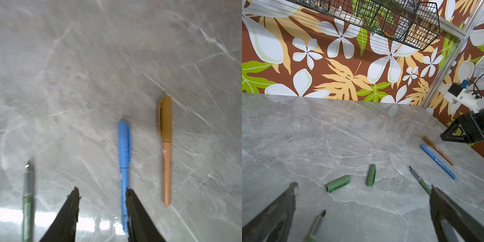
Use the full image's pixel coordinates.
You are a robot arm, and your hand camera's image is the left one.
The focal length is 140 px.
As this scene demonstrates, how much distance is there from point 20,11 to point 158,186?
0.310 m

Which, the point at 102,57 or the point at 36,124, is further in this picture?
the point at 102,57

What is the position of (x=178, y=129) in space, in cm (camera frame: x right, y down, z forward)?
(8.0, 1.1, 20.9)

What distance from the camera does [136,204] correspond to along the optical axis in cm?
8.1

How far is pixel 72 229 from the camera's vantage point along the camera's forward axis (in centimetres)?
6.9

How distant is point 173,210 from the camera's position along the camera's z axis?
0.202 m

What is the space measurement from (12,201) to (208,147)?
0.930ft

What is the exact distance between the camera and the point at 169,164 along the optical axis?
0.636ft

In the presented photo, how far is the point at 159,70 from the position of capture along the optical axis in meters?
0.209

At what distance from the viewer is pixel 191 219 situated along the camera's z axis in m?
0.206

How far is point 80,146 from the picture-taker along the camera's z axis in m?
0.185

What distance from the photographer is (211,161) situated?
0.704ft

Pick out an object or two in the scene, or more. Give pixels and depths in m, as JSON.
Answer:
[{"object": "mid green pen", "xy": [28, 199], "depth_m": 0.163}, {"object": "blue pen", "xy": [124, 159], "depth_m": 0.182}, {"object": "orange-brown pen", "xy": [166, 151], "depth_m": 0.194}]

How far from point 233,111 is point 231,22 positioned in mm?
125

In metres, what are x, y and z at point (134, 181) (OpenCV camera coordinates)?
(0.017, 0.079, 0.195)

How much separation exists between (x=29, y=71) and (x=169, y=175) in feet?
0.776
